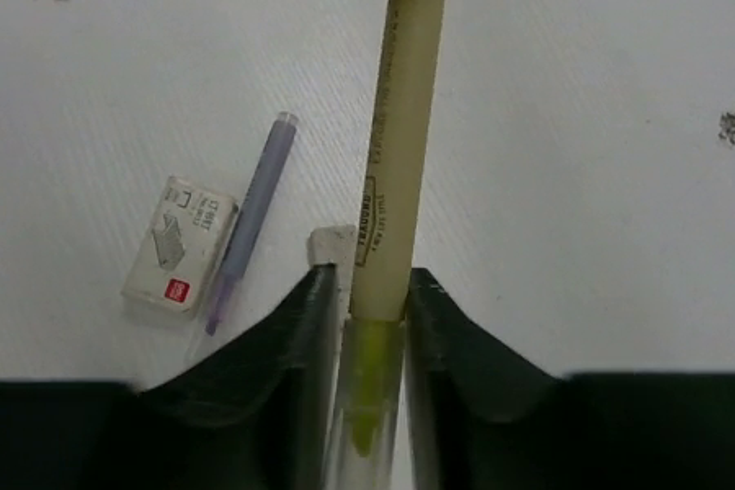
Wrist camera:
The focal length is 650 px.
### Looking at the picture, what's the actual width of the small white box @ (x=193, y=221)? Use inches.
about 1.2 in

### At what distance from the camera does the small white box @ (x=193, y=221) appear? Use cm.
about 27.2 cm

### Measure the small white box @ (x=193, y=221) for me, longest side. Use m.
about 0.052 m

